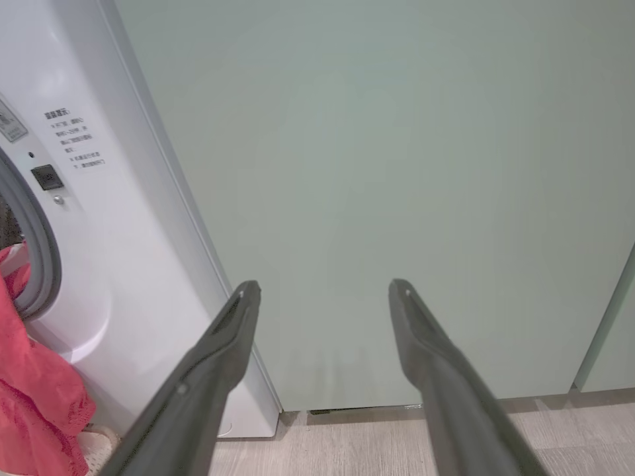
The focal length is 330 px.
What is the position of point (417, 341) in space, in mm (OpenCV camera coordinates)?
(25, 26, 79)

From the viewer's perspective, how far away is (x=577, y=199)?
28.7cm

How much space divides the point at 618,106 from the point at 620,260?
0.165m

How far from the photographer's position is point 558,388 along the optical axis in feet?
1.411

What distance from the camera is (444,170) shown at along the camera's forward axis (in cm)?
28.0

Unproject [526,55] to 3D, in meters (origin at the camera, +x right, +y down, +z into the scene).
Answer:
(0.149, -0.131, 0.234)

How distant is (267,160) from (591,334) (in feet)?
1.411

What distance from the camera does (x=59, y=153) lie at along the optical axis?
275mm

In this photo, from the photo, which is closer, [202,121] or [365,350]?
[202,121]

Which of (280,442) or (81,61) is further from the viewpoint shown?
(280,442)

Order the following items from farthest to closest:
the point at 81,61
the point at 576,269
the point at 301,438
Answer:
the point at 301,438 → the point at 576,269 → the point at 81,61

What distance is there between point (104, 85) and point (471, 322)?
424 millimetres

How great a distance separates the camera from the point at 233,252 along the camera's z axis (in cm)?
33.6

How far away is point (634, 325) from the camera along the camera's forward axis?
36.0cm

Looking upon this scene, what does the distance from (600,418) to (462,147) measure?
53.3 cm

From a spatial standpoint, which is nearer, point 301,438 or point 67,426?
point 67,426

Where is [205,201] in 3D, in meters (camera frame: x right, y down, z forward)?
(-0.104, -0.034, 0.307)

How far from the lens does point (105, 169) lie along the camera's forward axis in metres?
0.280

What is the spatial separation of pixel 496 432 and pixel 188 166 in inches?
11.56

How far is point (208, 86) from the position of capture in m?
0.257

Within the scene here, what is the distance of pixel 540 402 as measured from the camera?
0.514m

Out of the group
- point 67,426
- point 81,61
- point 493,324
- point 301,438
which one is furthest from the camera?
point 301,438

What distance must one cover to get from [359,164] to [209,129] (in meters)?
0.127
